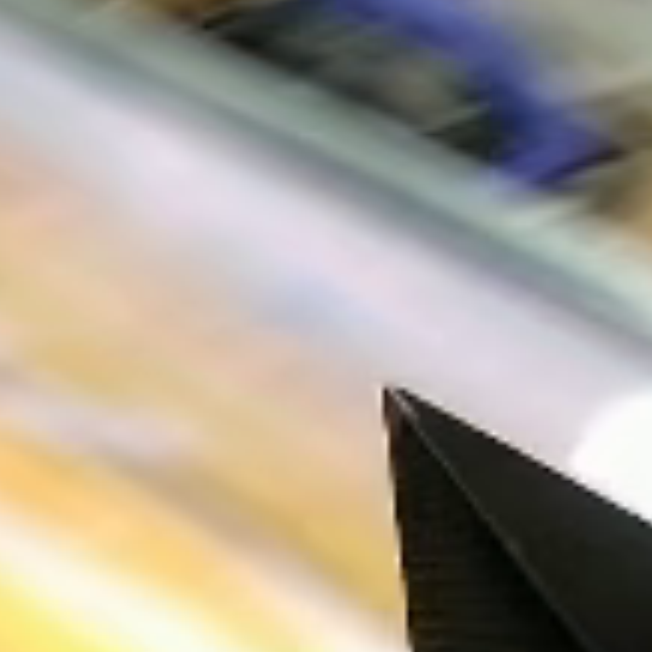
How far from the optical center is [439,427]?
161mm

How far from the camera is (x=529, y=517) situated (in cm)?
13.7

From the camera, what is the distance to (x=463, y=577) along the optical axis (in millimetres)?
144

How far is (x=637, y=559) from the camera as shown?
0.436ft

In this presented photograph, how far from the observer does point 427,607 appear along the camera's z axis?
0.156 metres

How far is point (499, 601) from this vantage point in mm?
136

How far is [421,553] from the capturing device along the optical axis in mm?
157

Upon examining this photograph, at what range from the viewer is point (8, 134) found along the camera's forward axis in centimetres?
103.5

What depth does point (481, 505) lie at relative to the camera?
140 mm
